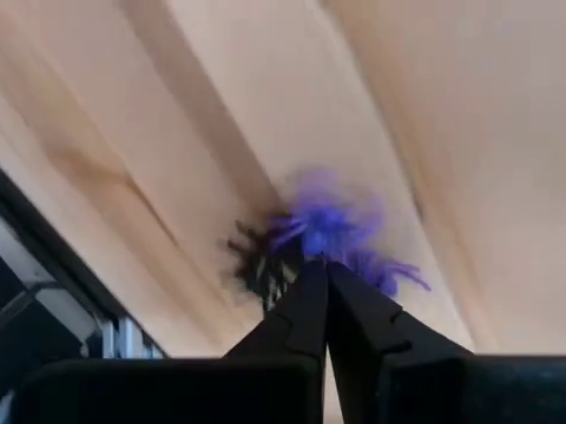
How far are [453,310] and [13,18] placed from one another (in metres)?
0.152

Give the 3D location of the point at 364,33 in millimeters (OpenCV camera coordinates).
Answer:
(18, -39, 83)

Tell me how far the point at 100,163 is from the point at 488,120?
0.113m

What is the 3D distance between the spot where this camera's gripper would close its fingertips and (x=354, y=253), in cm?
1.2

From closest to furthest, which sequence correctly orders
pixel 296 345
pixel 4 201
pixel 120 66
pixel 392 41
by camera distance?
pixel 296 345, pixel 392 41, pixel 120 66, pixel 4 201

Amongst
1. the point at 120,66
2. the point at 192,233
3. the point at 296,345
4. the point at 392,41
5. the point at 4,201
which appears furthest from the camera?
the point at 4,201

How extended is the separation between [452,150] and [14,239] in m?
0.171

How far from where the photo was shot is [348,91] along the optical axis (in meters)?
0.090

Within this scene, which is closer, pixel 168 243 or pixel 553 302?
pixel 553 302

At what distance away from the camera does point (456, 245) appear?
0.104 m

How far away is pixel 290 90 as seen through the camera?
94mm

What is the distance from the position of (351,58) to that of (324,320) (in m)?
0.058

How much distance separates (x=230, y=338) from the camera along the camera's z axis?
6.15 inches

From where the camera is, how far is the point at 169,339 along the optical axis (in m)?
0.170

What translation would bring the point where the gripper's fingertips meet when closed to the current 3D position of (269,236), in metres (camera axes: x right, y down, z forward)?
(-0.018, -0.011, 0.013)

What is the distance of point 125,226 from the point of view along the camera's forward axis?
13.8 centimetres

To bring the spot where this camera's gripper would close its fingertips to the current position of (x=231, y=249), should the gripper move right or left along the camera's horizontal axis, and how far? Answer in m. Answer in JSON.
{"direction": "left", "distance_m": 0.030}

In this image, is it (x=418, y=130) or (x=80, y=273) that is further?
(x=80, y=273)

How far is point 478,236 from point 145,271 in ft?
0.382

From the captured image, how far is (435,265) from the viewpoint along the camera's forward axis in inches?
4.31

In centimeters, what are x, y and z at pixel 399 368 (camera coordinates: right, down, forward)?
(1.6, 2.2, 5.3)

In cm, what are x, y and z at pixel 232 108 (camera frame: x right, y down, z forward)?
(-1.3, -2.7, 10.1)

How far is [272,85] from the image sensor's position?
95mm

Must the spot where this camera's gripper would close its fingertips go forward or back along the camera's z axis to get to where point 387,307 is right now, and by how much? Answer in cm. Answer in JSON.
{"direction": "back", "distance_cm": 3.4}

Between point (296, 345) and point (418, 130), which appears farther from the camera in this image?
point (418, 130)

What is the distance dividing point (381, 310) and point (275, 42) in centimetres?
6.4

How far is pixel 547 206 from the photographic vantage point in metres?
0.091
